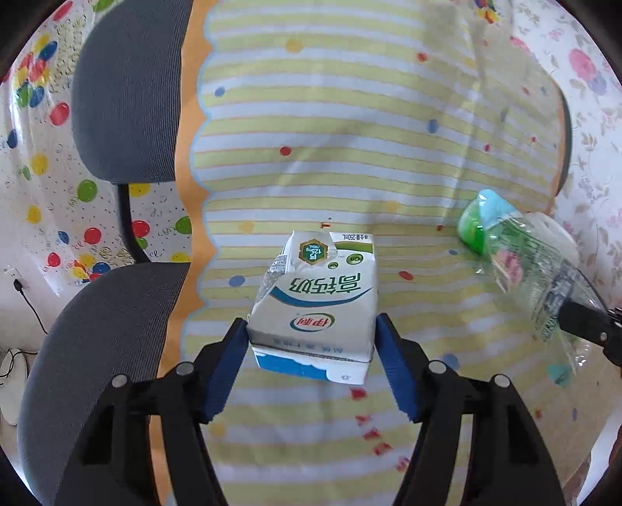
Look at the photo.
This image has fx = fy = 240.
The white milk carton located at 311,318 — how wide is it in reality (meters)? The white milk carton located at 311,318 has a width of 0.069 meters.
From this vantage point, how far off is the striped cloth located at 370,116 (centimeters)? The distance from the camera to the striped cloth located at 370,116 is 17.2 centimeters.
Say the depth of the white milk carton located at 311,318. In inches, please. The white milk carton located at 311,318 has a depth from the camera of 4.6 inches.
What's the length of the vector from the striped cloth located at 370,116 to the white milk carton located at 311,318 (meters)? In the real scene, the striped cloth located at 370,116 and the white milk carton located at 311,318 are separated by 0.168 meters, point to point.
